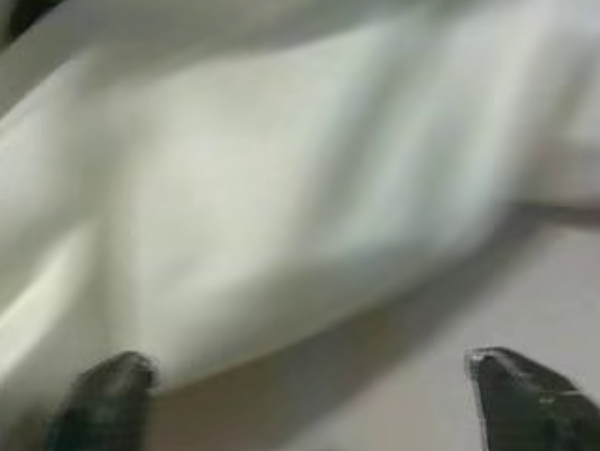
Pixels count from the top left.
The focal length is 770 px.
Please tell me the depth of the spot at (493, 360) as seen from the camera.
The spot at (493, 360) sits about 10.7 centimeters away.
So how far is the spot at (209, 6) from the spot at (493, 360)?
Around 7.3 centimeters.
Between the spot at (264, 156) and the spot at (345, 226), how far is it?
It's about 1.9 centimeters.
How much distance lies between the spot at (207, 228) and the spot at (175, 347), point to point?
approx 2.1 centimeters
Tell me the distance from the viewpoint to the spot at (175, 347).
I'd estimate 12.8 centimeters.
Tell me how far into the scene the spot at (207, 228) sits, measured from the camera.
It's about 12.9 centimeters away.
